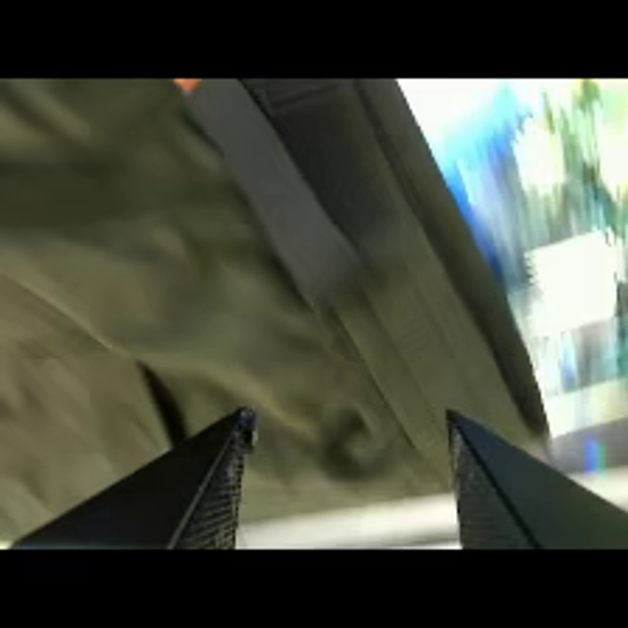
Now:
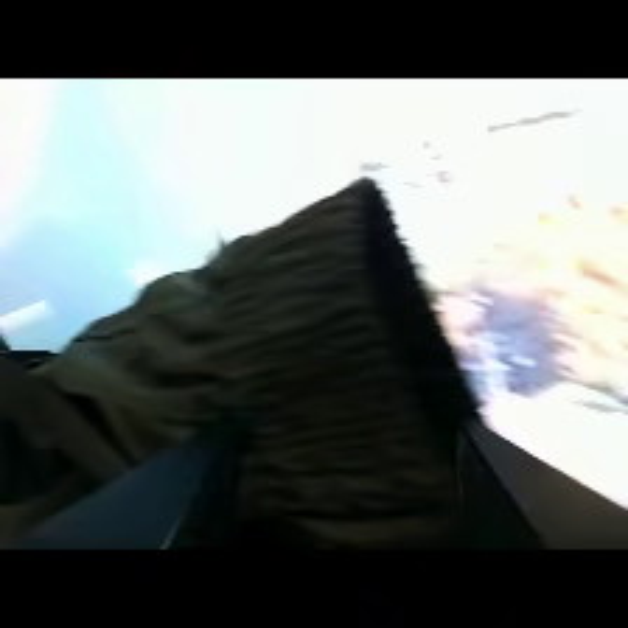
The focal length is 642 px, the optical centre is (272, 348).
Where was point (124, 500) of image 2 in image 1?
on the gripper
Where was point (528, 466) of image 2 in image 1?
on the gripper
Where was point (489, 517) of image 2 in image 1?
on the gripper
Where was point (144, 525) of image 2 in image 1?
on the gripper
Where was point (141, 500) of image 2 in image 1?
on the gripper
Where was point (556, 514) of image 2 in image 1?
on the gripper
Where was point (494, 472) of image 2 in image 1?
on the gripper
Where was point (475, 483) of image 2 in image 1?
on the gripper
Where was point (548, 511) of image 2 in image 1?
on the gripper
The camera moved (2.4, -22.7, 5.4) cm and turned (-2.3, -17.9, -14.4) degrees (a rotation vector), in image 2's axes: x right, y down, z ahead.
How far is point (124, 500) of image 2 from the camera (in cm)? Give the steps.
Same point in image 1: it moves with the camera, so can't triangulate
Depth by eye ~ 11.3 cm
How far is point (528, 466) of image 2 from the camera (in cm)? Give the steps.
Same point in image 1: it moves with the camera, so can't triangulate
Depth by eye ~ 12.7 cm
